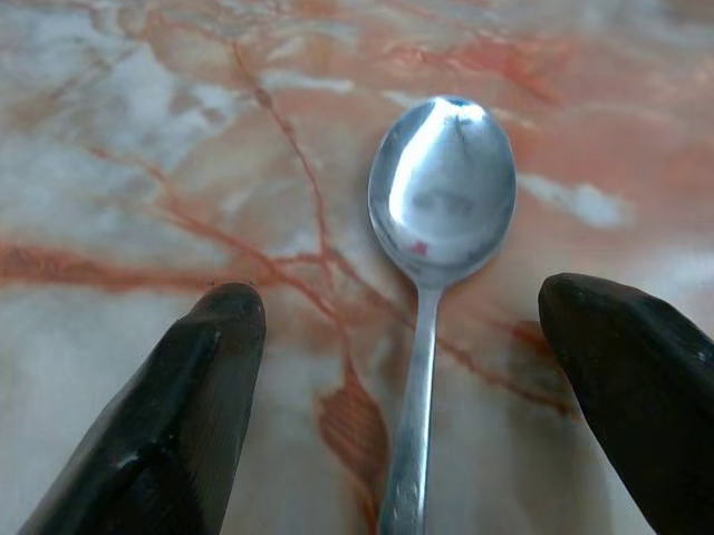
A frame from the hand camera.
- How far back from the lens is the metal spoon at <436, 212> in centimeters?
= 11.7
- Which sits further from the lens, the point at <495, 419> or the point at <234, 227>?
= point at <234, 227>
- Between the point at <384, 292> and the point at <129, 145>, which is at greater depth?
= point at <129, 145>
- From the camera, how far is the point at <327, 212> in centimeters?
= 12.6
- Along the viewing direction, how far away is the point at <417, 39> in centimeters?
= 18.4
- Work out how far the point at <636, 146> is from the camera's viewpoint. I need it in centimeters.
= 14.5
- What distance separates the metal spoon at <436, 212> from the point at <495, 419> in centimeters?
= 5.2
